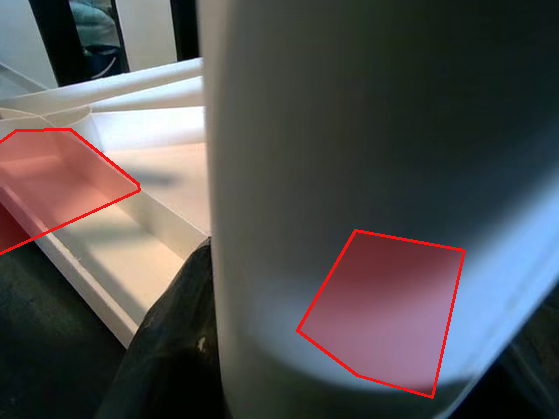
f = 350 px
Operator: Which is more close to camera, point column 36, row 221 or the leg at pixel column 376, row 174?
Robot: the leg at pixel column 376, row 174
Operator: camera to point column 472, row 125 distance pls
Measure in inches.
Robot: 2in
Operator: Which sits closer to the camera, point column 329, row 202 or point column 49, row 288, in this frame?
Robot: point column 329, row 202
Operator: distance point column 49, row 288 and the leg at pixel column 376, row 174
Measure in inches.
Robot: 7in
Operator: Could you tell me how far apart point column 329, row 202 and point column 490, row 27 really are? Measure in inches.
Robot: 1in
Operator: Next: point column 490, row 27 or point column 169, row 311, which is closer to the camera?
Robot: point column 490, row 27
